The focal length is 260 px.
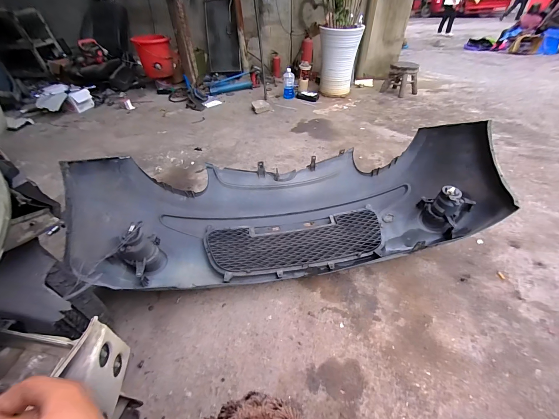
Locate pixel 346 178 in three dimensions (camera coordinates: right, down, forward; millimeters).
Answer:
(342, -158, 1319)

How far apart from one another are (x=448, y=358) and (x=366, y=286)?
0.32 meters

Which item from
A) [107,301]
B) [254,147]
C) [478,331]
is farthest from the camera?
[254,147]

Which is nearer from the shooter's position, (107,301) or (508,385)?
(508,385)

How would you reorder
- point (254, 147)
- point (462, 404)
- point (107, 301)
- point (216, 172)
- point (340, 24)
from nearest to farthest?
point (462, 404) → point (107, 301) → point (216, 172) → point (254, 147) → point (340, 24)

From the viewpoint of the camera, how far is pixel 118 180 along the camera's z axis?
1.04m

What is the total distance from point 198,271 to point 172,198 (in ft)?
1.21

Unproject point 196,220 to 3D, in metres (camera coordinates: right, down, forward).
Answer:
(-0.393, 0.053, 1.220)

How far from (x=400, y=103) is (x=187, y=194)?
2209mm

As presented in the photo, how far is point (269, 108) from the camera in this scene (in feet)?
8.14

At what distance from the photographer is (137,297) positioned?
3.511 ft

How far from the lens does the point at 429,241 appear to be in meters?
1.07

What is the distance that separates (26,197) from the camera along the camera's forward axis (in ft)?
1.48

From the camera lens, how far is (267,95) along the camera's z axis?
2715 mm

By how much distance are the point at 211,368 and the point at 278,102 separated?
238.1 centimetres

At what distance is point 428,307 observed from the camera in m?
0.95

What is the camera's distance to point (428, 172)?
47.52 inches

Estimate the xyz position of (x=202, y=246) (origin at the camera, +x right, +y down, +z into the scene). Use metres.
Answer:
(-0.342, 0.163, 1.143)

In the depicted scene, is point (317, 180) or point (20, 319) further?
point (317, 180)

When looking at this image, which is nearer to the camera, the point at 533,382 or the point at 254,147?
the point at 533,382

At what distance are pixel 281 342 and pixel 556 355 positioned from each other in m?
0.86

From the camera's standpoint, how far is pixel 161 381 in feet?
2.68

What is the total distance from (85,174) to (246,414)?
0.98m
